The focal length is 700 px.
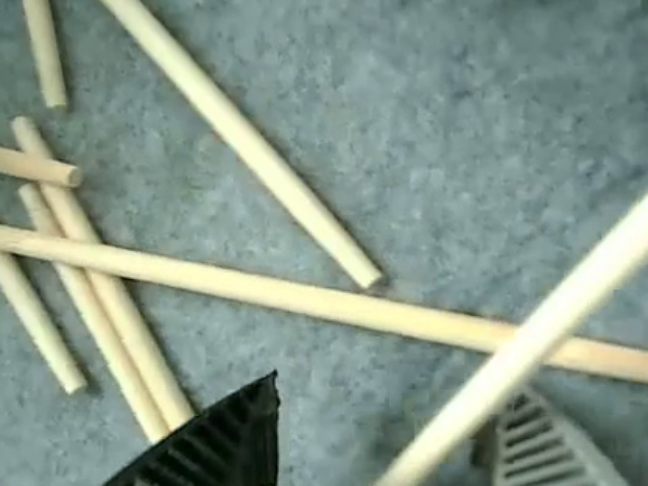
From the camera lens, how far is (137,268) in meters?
0.144

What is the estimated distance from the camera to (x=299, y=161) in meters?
0.133

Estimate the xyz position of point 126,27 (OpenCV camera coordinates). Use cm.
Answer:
(-4.0, -4.3, 14.4)

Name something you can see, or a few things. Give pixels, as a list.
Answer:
- raised chopstick (564, 307)

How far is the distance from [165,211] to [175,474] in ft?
0.195

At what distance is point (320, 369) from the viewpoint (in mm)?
129

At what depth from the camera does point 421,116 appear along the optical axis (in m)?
0.123

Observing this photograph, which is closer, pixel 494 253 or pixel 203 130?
pixel 494 253

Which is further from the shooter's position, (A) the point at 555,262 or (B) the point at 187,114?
(B) the point at 187,114

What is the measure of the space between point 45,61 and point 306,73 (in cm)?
6.1

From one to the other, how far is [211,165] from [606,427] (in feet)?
0.280

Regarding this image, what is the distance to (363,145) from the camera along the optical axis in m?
0.128

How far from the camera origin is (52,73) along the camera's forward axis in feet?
0.504

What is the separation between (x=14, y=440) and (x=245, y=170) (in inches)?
3.38

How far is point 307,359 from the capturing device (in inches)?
5.13

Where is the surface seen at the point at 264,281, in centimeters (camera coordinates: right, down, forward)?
(-1.1, 0.7, 13.1)

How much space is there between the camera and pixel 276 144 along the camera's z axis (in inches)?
5.29

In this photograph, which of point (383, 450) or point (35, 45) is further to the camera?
point (35, 45)
